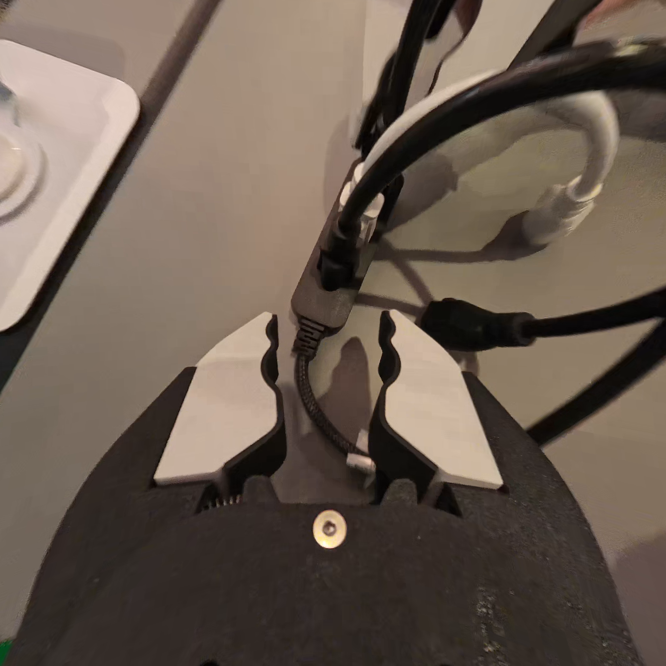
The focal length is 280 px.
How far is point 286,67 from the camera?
23.2 cm

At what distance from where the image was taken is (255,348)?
101mm

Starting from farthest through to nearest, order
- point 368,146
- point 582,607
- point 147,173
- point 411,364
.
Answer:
point 147,173, point 368,146, point 411,364, point 582,607

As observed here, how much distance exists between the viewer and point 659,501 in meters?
0.178

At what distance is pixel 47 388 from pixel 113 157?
7.22 inches

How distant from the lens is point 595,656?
3.8cm

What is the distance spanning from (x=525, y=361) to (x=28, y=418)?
13.89 inches

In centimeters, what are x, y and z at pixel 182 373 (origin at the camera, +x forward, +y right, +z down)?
(8.9, -4.8, 1.3)

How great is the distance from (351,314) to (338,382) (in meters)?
0.050

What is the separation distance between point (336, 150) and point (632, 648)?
0.265 metres

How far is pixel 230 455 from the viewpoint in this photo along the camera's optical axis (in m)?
0.065

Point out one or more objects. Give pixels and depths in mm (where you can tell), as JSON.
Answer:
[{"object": "grey table", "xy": [180, 252], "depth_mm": 213}, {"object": "loose black plug", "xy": [464, 324], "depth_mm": 161}, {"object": "slim grey power strip", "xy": [324, 302], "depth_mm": 181}, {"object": "white plug", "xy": [367, 216]}]

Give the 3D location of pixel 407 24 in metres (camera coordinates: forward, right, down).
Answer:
(0.094, 0.025, -0.103)

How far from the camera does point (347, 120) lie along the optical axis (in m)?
0.223

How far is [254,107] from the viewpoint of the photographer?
228 mm

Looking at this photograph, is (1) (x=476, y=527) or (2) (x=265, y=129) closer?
(1) (x=476, y=527)

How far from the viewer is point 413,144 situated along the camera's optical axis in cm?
8.0

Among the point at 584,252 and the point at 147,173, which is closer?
the point at 584,252
